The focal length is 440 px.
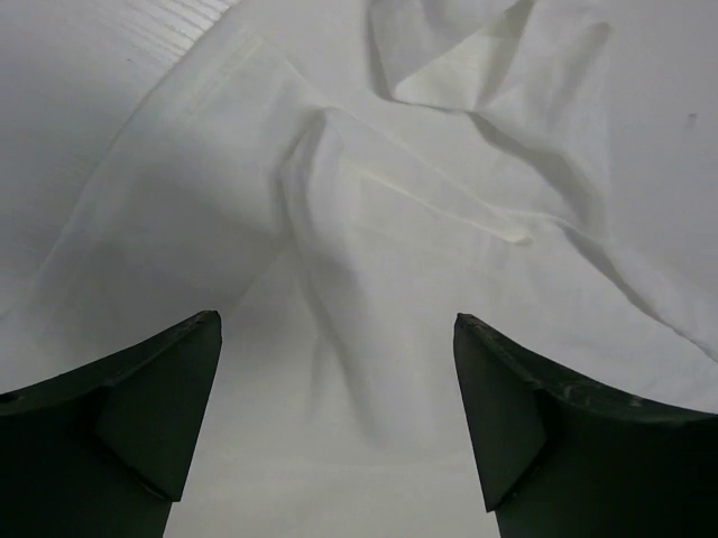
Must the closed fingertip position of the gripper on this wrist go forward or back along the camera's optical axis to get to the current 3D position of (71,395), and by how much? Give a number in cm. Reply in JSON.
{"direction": "back", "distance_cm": 7.2}

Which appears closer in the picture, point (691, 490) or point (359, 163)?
point (691, 490)

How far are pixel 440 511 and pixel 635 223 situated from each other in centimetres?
25.9

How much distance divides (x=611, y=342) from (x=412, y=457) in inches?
6.95

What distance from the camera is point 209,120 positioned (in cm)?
19.9

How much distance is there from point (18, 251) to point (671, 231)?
15.69 inches

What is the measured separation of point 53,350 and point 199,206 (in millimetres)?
100

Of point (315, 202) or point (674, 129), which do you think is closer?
point (315, 202)

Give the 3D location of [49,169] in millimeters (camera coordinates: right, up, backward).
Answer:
(-129, 44, -186)

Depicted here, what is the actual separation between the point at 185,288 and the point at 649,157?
29.7cm

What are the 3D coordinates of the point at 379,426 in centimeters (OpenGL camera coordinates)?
(1.9, -10.2, -29.1)

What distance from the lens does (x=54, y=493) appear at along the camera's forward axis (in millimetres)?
69

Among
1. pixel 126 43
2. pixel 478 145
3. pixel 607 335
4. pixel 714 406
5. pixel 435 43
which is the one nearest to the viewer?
pixel 126 43

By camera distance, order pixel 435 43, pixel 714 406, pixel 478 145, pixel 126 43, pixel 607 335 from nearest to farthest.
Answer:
1. pixel 126 43
2. pixel 435 43
3. pixel 478 145
4. pixel 607 335
5. pixel 714 406

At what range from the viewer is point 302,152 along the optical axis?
0.215m

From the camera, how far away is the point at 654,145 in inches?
11.13

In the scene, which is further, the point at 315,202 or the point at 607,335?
the point at 607,335

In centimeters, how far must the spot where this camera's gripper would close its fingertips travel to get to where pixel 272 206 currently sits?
9.3

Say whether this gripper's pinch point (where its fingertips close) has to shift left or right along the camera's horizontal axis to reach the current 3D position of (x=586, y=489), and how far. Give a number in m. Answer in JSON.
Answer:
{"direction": "right", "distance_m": 0.041}

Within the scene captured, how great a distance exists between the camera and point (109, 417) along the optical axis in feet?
0.272

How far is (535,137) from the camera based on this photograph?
9.95 inches

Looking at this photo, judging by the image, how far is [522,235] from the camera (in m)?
0.274

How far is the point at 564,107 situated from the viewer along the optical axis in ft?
0.827

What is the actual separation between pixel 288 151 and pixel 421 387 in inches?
6.81

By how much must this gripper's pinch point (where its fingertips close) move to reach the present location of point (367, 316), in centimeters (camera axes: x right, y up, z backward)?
(1.5, -0.9, -11.0)

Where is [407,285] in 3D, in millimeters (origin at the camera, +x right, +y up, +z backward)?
(34, -7, -261)

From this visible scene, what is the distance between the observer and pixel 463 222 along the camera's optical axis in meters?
0.258
